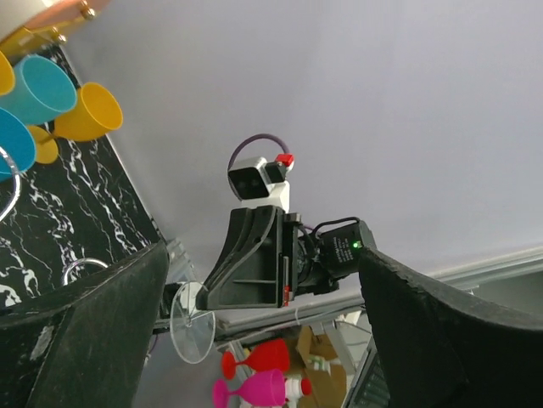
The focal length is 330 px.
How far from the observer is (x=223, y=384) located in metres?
0.858

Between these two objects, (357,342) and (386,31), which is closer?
(386,31)

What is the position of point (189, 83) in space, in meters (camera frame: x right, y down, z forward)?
(-0.170, -0.275, 0.744)

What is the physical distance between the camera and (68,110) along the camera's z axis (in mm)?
479

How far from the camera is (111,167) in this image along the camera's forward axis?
2.508 ft

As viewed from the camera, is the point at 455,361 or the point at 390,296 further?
the point at 390,296

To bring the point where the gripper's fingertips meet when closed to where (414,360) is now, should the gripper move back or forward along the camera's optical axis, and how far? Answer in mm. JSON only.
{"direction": "back", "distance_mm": 60}

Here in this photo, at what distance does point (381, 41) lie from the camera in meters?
0.625

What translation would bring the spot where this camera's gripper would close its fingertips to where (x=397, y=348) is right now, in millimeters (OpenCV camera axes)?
(42, 24, -48)

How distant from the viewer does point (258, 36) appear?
0.675 meters

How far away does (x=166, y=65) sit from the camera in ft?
2.436

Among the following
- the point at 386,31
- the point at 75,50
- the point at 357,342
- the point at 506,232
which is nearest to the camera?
the point at 386,31

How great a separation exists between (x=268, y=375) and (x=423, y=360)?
2.658 feet

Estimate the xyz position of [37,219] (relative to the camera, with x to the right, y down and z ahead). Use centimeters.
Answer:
(-38.5, 2.2, 55.6)

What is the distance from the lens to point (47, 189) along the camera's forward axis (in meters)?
0.593

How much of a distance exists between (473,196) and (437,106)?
0.679 ft

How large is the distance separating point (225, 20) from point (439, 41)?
416 mm

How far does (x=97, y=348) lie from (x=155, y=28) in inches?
31.04

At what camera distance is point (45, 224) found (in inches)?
22.31

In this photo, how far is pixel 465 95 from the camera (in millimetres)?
624

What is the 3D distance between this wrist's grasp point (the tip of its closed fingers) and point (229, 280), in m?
0.150

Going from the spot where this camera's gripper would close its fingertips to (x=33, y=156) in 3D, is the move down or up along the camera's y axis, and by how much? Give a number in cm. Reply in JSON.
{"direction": "up", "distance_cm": 8.0}

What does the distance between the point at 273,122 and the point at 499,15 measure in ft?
1.456

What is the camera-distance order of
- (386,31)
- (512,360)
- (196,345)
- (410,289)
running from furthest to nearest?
(386,31), (196,345), (410,289), (512,360)

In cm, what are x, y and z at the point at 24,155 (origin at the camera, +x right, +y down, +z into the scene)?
(-29.8, -6.2, 40.6)

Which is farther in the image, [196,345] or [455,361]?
[196,345]

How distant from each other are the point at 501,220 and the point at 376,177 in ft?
0.914
